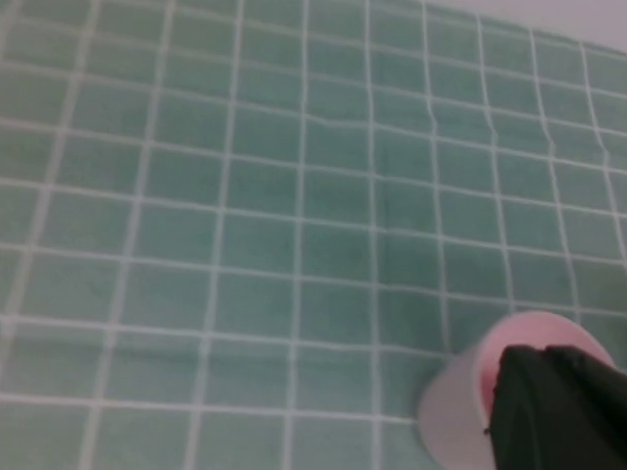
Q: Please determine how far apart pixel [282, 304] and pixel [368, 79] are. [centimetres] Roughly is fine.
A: Straight line: 17 centimetres.
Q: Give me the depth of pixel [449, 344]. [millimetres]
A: The camera is 334 millimetres from pixel [449, 344].
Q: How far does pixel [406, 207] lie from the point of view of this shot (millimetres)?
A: Around 367 millimetres.
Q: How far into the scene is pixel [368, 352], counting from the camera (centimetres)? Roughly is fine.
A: The depth is 32 centimetres.
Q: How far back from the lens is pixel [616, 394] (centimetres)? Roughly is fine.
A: Roughly 9 centimetres.
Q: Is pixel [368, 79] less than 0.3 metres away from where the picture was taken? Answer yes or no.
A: no
